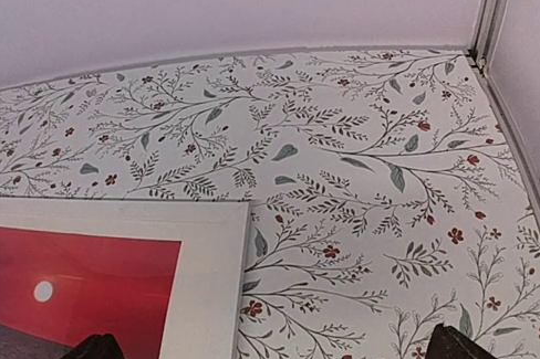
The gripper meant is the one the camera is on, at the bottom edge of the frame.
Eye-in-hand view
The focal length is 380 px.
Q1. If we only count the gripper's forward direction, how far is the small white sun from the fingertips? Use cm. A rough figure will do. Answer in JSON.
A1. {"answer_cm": 20}

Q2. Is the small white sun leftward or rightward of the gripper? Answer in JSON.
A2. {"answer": "left"}

